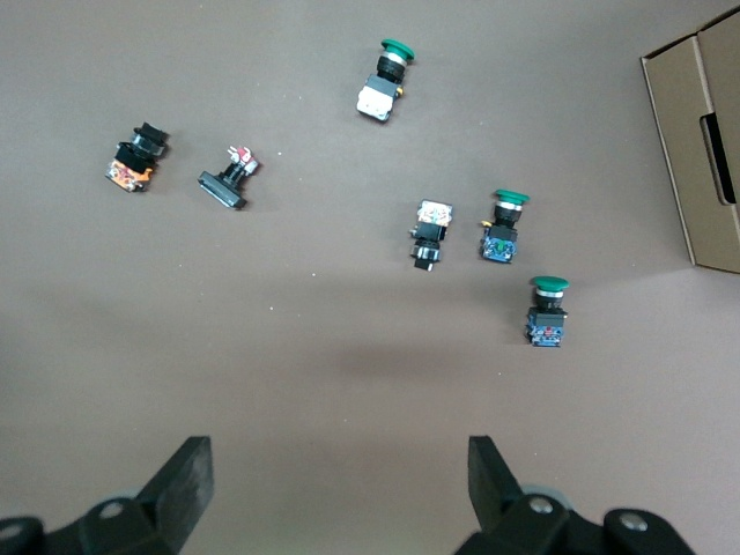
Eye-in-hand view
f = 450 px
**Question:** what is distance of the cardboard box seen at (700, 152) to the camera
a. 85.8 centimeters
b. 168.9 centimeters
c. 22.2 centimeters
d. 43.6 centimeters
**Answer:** d. 43.6 centimeters

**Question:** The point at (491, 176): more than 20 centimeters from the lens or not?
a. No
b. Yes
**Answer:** b. Yes

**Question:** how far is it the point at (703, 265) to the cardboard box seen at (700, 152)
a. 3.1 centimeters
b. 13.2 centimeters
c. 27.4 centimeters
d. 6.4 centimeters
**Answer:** b. 13.2 centimeters

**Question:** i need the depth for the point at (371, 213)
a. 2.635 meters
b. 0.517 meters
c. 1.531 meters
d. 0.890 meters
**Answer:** b. 0.517 meters

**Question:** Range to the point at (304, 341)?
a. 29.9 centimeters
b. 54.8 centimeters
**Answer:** b. 54.8 centimeters

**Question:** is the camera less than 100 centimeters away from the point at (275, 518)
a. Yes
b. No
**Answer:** a. Yes

